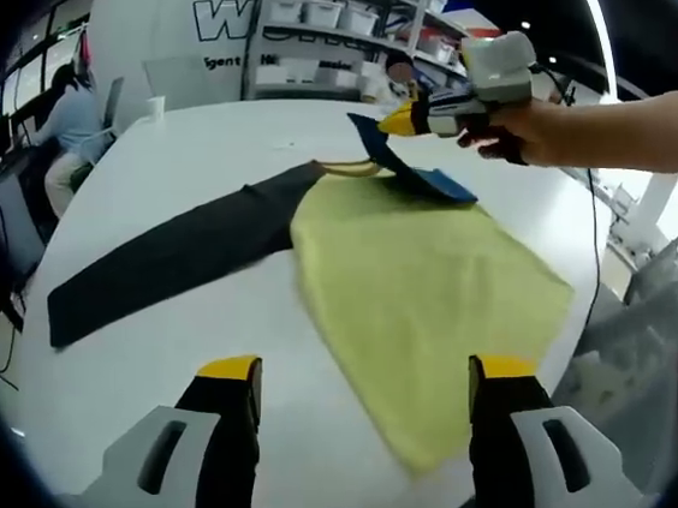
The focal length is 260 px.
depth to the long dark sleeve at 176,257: 9.0 inches
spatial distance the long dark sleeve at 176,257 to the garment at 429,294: 10.4 inches
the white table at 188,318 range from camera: 7.3 inches
